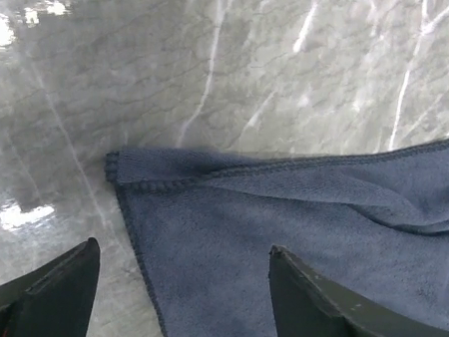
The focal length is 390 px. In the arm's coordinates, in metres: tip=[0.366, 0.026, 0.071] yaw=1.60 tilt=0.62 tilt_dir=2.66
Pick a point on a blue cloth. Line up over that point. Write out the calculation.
Blue cloth: at (414, 227)
Spot straight below the gripper: (151, 203)
Gap right in the image ≈ 0.179 m
Gap up in the image ≈ -0.035 m
Image right, in the arm's axes = (cos(yaw), sin(yaw)) = (cos(1.60), sin(1.60)) = (-0.029, 1.000)
Image up, in the arm's axes = (-sin(yaw), cos(yaw)) = (-1.000, -0.029)
Move = gap right × image right + gap up × image up = 0.179 × (-0.029, 1.000) + (-0.035) × (-1.000, -0.029) = (0.030, 0.180) m
Target = tip + move = (0.366, 0.026) + (0.030, 0.180) = (0.396, 0.206) m
Length of the move = √(0.030² + 0.180²) = 0.182 m
Lined up already (within 0.02 m)? 0.182 ≥ 0.02, so no
